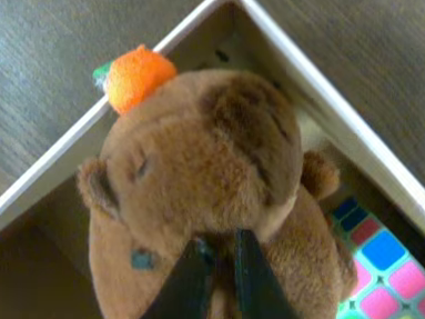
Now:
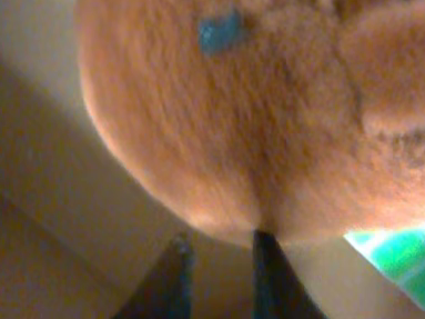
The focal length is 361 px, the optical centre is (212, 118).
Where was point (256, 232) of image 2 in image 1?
on the gripper
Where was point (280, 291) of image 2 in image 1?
on the gripper
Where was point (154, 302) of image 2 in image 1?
on the gripper
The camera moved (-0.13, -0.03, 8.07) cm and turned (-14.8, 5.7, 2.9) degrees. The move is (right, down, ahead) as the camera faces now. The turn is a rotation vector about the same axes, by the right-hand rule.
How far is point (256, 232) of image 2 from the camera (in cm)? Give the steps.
Same point in image 1: it moves with the camera, so can't triangulate
Depth by eye: about 8.8 cm
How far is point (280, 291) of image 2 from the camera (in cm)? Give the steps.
Same point in image 1: it moves with the camera, so can't triangulate
Depth by eye: about 6.3 cm
